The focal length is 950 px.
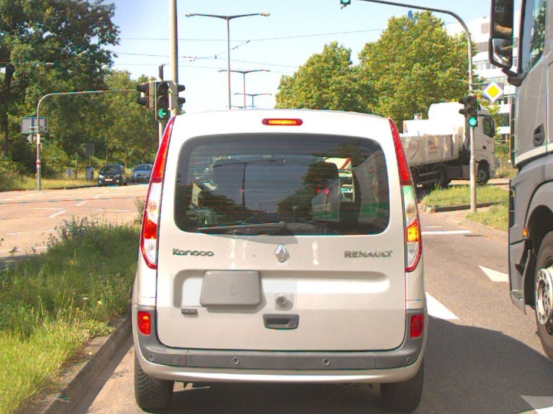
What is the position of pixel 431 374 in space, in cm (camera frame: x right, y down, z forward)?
(87, 90, 540)

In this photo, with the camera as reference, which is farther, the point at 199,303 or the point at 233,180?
the point at 233,180

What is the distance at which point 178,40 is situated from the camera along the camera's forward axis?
23.7 meters

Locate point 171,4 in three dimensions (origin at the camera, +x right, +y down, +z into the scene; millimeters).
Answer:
(-2644, -4847, 23609)

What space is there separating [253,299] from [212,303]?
9.6 inches

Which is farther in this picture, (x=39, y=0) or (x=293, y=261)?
(x=39, y=0)

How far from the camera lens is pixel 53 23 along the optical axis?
68.4 m

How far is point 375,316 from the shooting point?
5366mm

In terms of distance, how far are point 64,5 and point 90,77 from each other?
264 inches

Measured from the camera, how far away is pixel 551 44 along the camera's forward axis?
7489 mm

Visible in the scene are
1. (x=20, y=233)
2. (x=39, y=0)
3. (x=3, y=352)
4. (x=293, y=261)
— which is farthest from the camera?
(x=39, y=0)

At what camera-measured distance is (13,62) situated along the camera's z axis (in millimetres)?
65418

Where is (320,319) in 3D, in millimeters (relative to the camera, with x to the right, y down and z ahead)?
(243, 593, 5304)

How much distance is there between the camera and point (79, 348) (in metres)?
6.57

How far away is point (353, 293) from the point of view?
535cm

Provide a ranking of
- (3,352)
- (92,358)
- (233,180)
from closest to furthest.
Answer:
1. (3,352)
2. (92,358)
3. (233,180)

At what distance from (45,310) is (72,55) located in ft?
235

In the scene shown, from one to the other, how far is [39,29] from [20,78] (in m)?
4.22

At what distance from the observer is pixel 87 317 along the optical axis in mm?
8024

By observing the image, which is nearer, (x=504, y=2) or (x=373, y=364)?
(x=373, y=364)

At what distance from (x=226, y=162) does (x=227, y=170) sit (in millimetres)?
64

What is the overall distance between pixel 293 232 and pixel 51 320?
2.75 m

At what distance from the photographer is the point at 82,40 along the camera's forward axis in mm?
72279
